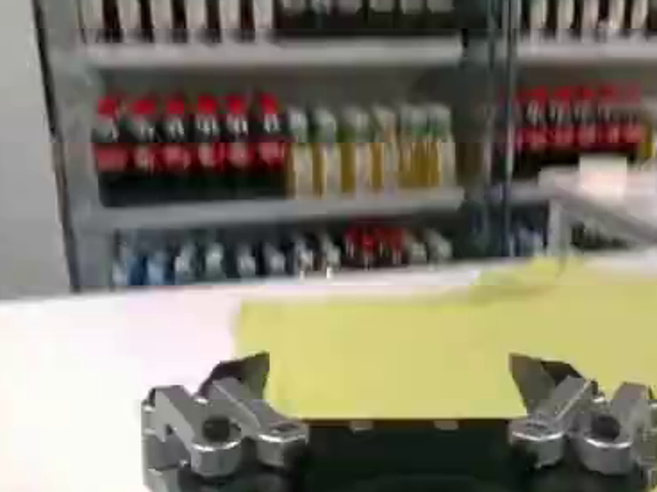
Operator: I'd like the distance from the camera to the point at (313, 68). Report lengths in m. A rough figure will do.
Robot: 1.66 meters
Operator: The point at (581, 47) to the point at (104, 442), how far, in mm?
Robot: 1459 millimeters
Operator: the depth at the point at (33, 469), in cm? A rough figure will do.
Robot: 40 centimeters
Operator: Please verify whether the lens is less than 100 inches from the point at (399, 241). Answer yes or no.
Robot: yes
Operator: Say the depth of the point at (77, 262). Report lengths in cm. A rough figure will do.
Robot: 131 centimeters
